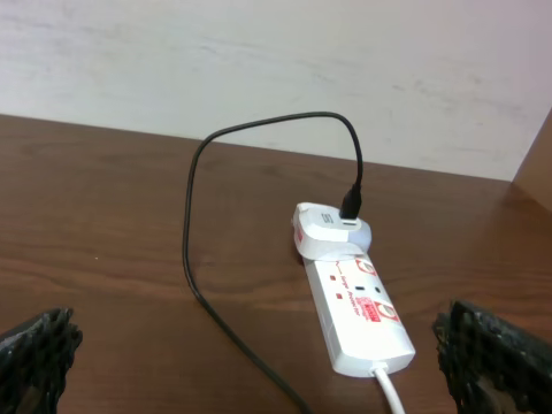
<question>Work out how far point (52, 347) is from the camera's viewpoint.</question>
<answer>about 7.8 cm</answer>
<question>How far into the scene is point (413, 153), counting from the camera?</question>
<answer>about 66.7 cm</answer>
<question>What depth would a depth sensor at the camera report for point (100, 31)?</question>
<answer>about 50.4 cm</answer>
